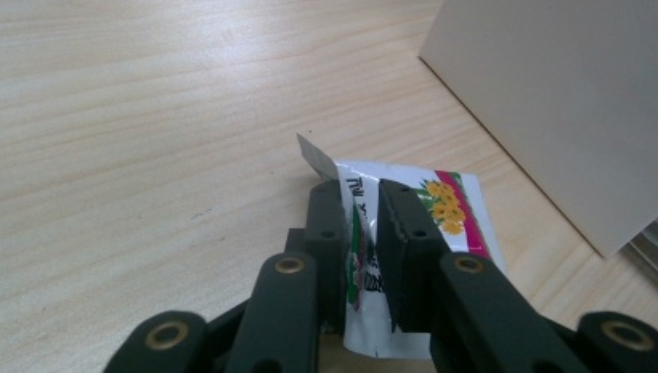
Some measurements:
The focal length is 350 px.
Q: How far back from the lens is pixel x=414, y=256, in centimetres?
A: Pixel x=414, y=256 sits about 7.3 cm away.
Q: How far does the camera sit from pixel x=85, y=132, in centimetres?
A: Maybe 11.7 cm.
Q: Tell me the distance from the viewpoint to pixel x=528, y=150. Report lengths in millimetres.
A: 147 mm.
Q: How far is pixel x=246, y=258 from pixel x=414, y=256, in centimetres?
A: My estimate is 5.6 cm.
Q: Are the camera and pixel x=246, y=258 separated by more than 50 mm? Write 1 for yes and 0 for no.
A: 1
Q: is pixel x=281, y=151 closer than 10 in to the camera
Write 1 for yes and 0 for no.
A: 1
